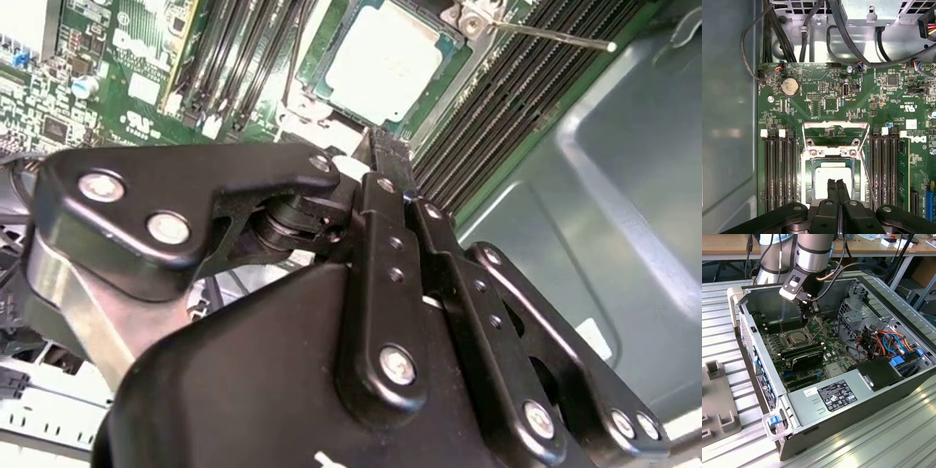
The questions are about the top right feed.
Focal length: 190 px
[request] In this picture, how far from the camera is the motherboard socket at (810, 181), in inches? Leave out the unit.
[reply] 9.1
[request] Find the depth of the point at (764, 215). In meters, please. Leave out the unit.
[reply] 0.097
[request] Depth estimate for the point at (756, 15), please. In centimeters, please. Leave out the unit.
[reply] 23.1
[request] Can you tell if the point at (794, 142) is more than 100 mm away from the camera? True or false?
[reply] True.
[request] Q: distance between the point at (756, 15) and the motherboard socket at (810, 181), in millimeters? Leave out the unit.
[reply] 209
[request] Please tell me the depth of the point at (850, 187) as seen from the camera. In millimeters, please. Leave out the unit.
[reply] 224
